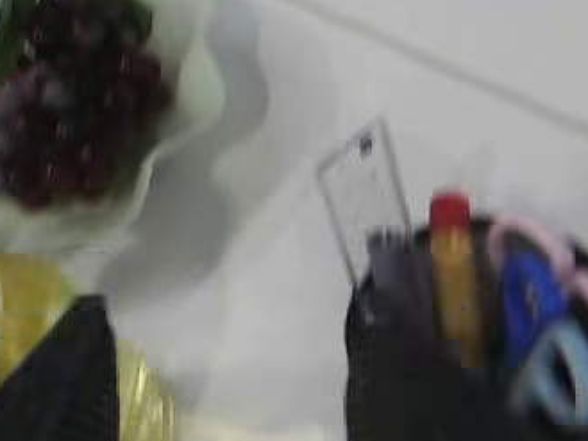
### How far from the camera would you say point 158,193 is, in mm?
449 millimeters

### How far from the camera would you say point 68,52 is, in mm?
423 millimeters

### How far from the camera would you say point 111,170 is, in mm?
422 millimeters

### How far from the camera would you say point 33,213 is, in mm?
436 millimeters

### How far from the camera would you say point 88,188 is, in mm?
416 millimeters

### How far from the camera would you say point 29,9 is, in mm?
421 millimeters

